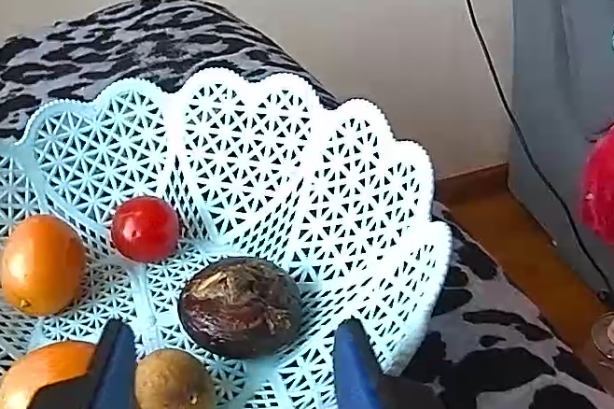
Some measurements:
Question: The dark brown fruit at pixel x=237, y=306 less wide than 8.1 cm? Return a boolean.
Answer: true

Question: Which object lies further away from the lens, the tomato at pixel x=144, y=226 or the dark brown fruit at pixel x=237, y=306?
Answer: the tomato

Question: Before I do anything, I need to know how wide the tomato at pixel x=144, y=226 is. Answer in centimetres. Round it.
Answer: About 3 cm.

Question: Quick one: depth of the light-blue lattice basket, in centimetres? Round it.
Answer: Roughly 25 cm.

